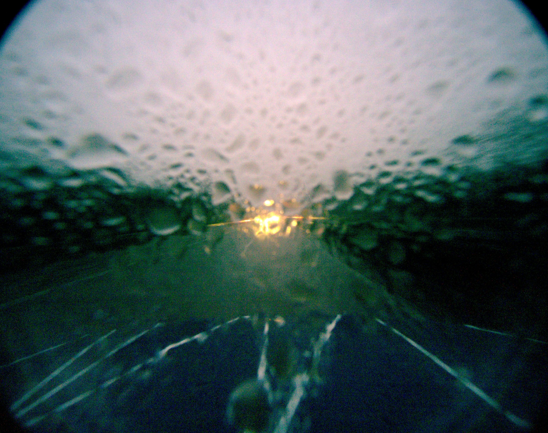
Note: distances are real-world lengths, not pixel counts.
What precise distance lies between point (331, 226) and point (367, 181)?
212 ft

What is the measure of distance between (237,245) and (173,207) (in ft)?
157

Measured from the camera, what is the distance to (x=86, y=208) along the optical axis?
39.1 metres

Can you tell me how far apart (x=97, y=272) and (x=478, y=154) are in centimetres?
5311

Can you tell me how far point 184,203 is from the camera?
56.4 m

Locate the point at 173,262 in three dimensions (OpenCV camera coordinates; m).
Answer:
(-3.98, 1.73, 7.55)

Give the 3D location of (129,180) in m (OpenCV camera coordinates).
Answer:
(-44.73, -11.73, 59.29)

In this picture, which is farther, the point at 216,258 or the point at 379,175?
the point at 379,175

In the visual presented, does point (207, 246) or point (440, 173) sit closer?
point (207, 246)

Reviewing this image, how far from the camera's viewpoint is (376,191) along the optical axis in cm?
6524

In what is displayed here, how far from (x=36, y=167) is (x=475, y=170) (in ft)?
279

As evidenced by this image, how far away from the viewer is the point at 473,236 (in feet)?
12.9

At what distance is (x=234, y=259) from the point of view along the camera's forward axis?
7.57 metres

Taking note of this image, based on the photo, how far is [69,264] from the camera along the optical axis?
317 inches

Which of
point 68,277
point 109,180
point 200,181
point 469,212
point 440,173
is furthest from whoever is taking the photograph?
point 200,181

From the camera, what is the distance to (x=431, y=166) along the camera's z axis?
4647 centimetres

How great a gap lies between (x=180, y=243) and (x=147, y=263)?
6082 mm

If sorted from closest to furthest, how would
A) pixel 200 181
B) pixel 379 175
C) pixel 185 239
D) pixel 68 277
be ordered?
pixel 68 277, pixel 185 239, pixel 200 181, pixel 379 175

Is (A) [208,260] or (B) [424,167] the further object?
(B) [424,167]

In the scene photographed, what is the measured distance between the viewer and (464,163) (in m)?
35.9

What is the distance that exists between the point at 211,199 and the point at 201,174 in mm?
8293

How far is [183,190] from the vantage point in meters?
56.8

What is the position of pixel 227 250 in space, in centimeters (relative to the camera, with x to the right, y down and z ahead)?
(-246, 164, 988)
